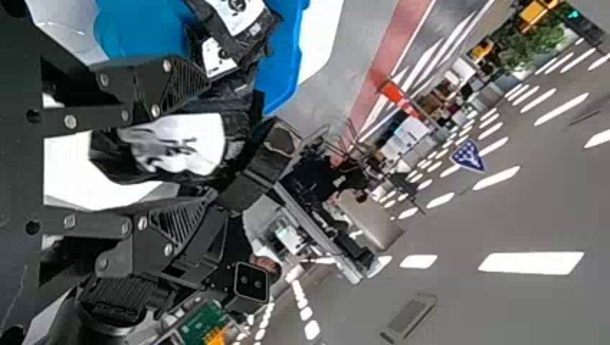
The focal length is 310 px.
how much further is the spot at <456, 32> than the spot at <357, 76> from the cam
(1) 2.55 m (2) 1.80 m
(2)

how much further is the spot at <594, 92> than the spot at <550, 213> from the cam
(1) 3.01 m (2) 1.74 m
(2)

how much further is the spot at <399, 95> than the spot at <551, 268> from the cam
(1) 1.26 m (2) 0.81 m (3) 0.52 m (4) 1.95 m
(4)

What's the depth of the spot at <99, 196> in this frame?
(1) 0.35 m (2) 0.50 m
(2)

